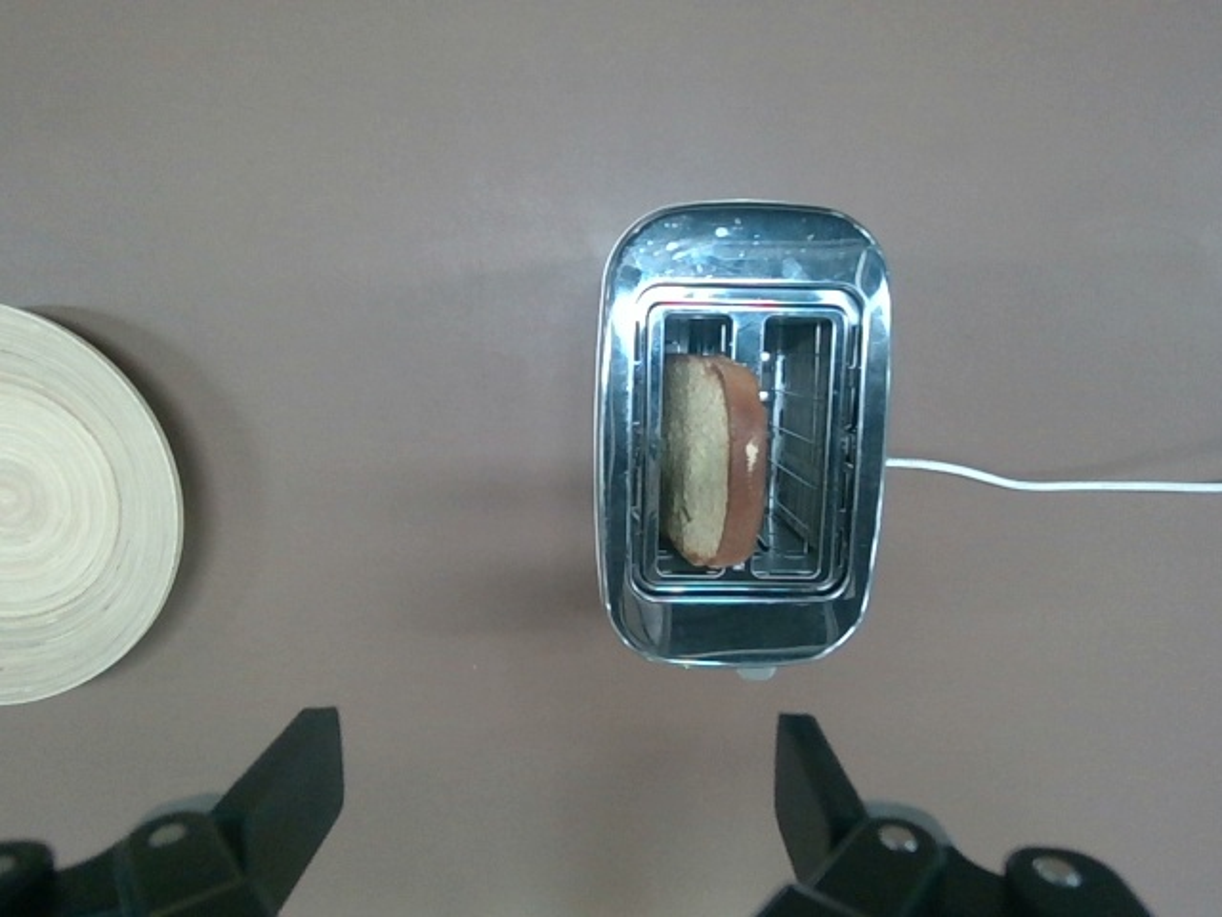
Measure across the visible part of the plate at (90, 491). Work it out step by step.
True span ~ 25.3 cm
Opposite edges: (91, 346), (91, 677)
Apparent span = 677 - 346 = 331 px
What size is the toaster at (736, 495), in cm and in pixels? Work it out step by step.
True span ~ 24.5 cm
Opposite edges: (729, 665), (750, 203)
Apparent span = sqrt((750 - 729)**2 + (665 - 203)**2) = 462 px
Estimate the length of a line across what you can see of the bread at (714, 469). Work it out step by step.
True span ~ 10.1 cm
Opposite edges: (714, 356), (714, 566)
Apparent span = 566 - 356 = 210 px
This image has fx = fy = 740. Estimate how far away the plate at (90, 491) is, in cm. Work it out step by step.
Distance = focal length * true span / apparent span = 740 * 25.3 / 331 = 56.6 cm
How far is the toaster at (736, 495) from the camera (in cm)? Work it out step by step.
Distance = focal length * true span / apparent span = 740 * 24.5 / 462 = 39.2 cm
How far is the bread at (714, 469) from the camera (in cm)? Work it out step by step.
Distance = focal length * true span / apparent span = 740 * 10.1 / 210 = 35.6 cm
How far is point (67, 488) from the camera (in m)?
0.56
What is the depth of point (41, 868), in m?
0.11
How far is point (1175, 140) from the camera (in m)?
0.54
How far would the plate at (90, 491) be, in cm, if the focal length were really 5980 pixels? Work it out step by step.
Distance = focal length * true span / apparent span = 5980 * 25.3 / 331 = 457.1 cm
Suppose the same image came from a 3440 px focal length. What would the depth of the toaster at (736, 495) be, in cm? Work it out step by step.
Distance = focal length * true span / apparent span = 3440 * 24.5 / 462 = 182.4 cm
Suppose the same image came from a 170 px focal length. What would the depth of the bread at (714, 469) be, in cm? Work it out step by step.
Distance = focal length * true span / apparent span = 170 * 10.1 / 210 = 8.2 cm
